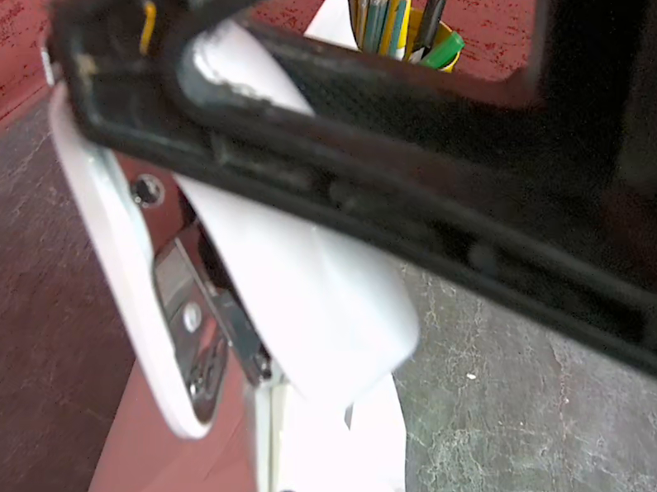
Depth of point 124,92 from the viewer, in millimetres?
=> 57 mm
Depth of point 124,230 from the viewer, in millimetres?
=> 71 mm
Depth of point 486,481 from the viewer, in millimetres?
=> 367 mm
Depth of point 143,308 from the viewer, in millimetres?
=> 76 mm
